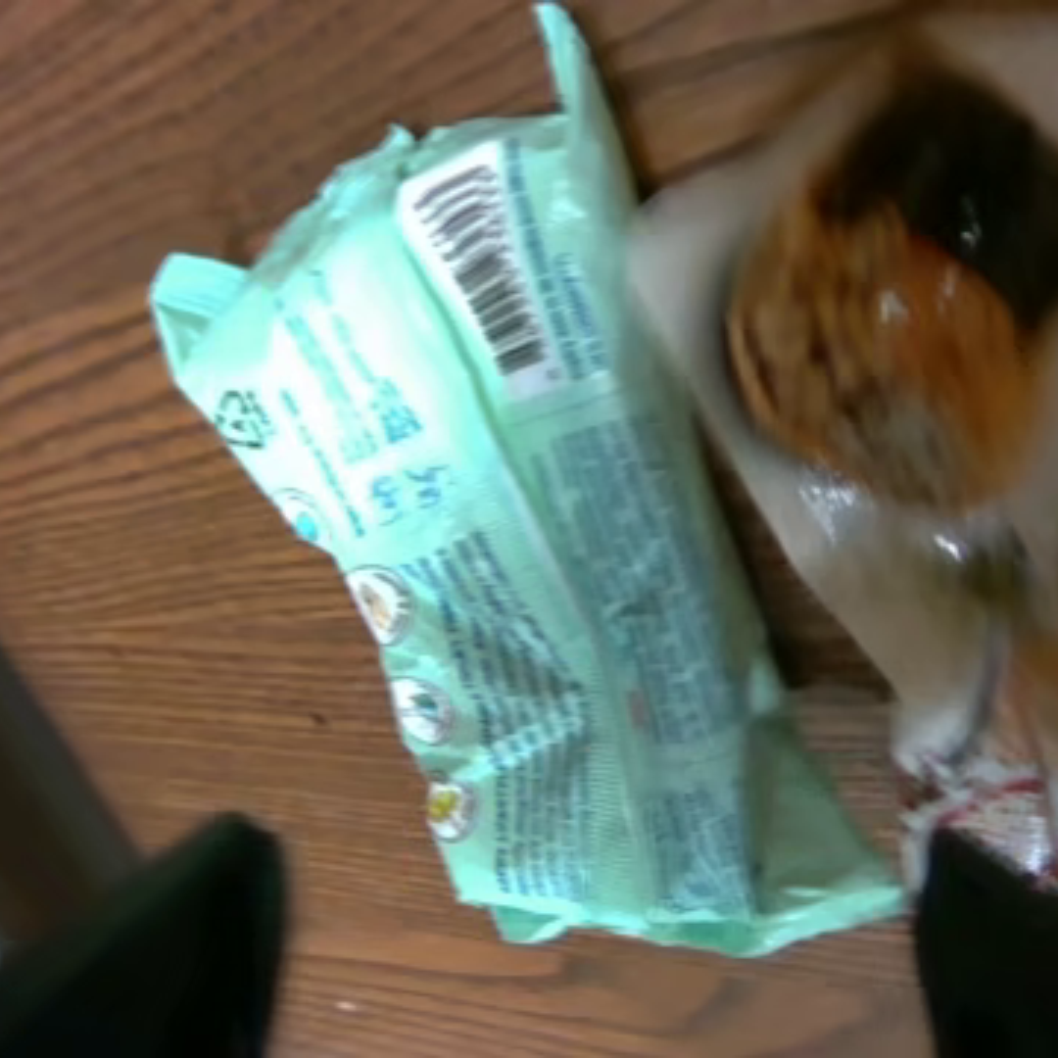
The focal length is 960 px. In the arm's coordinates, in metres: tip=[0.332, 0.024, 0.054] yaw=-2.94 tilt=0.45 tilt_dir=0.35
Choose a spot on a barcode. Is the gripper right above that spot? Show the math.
Barcode: pixel (462, 218)
Going straight down, the gripper lands at: (719, 651)
Gap right in the image ≈ -0.036 m
Gap up in the image ≈ 0.052 m
Image right, in the arm's axes = (cos(yaw), sin(yaw)) = (cos(-2.94), sin(-2.94)) = (-0.980, -0.200)
Image up, in the arm's axes = (-sin(yaw), cos(yaw)) = (0.200, -0.980)
Move = gap right · image right + gap up · image up = -0.036 · (-0.980, -0.200) + 0.052 · (0.200, -0.980) = (0.046, -0.044) m
Target = tip + move = (0.332, 0.024) + (0.046, -0.044) = (0.378, -0.020) m
Distance to move = √(0.046² + (-0.044)²) = 0.064 m
Lined up (within 0.02 m)? 0.064 ≥ 0.02, so no
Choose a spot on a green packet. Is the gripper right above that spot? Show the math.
Green packet: pixel (418, 368)
Going straight down, the gripper lands at: (719, 651)
Gap right in the image ≈ -0.043 m
Gap up in the image ≈ 0.033 m
Image right, in the arm's axes = (cos(yaw), sin(yaw)) = (cos(-2.94), sin(-2.94)) = (-0.980, -0.200)
Image up, in the arm's axes = (-sin(yaw), cos(yaw)) = (0.200, -0.980)
Move = gap right · image right + gap up · image up = -0.043 · (-0.980, -0.200) + 0.033 · (0.200, -0.980) = (0.049, -0.024) m
Target = tip + move = (0.332, 0.024) + (0.049, -0.024) = (0.381, 0.000) m
Distance to move = √(0.049² + (-0.024)²) = 0.055 m
Lined up (within 0.02 m)? 0.055 ≥ 0.02, so no
